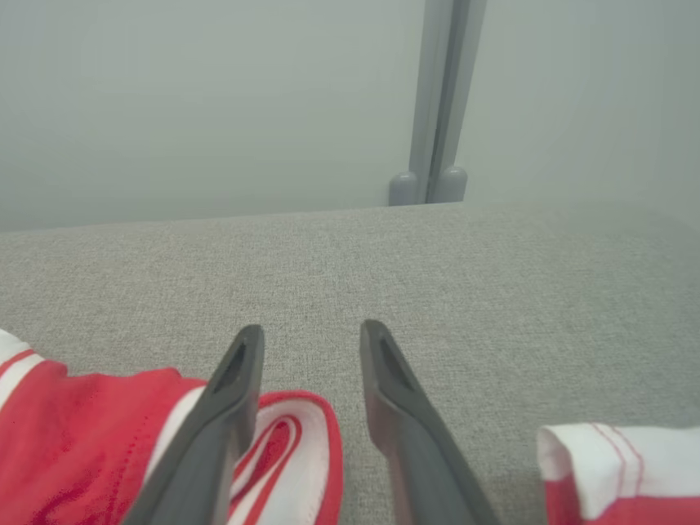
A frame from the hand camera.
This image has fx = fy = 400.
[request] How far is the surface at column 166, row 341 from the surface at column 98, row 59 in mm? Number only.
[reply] 459
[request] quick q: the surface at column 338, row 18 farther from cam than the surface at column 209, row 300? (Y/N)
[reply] Y
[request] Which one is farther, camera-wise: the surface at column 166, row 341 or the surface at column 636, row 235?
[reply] surface at column 636, row 235
